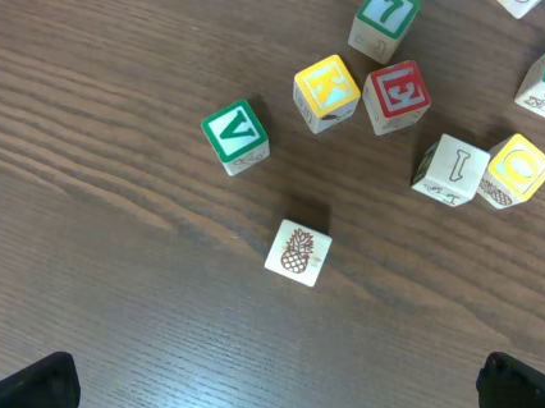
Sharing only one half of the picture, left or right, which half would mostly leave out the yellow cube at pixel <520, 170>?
Left.

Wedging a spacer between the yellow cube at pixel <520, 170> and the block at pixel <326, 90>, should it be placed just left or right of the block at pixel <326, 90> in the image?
Right.

